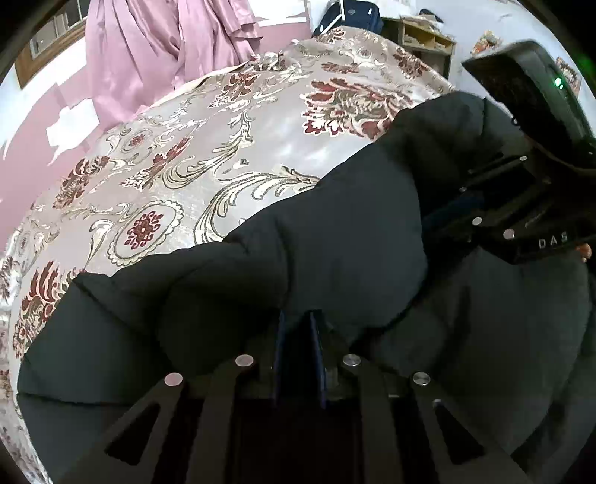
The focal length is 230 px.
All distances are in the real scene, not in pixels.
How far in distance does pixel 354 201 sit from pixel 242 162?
0.408ft

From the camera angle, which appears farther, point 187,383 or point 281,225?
point 281,225

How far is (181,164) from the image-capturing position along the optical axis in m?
0.213

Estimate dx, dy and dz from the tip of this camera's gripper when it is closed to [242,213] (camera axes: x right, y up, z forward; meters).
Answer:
(-0.038, 0.069, 0.036)

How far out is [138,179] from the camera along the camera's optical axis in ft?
0.896

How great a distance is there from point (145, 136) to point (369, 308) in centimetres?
54.3

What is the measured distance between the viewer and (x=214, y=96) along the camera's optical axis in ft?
1.477

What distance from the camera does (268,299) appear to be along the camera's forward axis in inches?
4.04

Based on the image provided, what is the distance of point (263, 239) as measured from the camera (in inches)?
4.26

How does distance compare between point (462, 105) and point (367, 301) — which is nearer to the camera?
point (367, 301)

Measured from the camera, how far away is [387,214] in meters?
0.124

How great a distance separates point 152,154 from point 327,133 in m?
0.339

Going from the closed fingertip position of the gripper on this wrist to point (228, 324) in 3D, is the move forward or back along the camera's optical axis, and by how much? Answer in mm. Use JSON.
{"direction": "back", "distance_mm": 33}

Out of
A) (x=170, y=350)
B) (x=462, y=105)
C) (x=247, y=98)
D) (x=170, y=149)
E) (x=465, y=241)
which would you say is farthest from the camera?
(x=170, y=149)

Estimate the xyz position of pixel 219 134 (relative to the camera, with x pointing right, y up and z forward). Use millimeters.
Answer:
(-84, 141, 223)

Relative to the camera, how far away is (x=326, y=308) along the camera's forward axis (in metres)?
0.103

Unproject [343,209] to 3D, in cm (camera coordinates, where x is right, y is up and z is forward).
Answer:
(2.5, 2.5, 11.4)

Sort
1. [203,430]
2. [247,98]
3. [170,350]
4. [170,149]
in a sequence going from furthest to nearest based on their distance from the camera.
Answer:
[170,149], [247,98], [170,350], [203,430]

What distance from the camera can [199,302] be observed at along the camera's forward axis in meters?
0.099

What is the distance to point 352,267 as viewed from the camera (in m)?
0.105

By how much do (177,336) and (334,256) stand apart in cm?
8.2

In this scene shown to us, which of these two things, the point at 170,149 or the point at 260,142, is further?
the point at 170,149

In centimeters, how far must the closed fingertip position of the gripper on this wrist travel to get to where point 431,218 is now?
11.1

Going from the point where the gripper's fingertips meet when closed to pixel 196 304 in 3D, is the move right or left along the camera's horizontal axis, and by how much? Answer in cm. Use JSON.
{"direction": "left", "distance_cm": 4.5}

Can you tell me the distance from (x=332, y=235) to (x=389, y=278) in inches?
1.38

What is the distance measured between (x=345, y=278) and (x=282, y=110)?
217mm

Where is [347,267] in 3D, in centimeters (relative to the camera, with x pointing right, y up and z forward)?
(2.5, -0.4, 10.5)
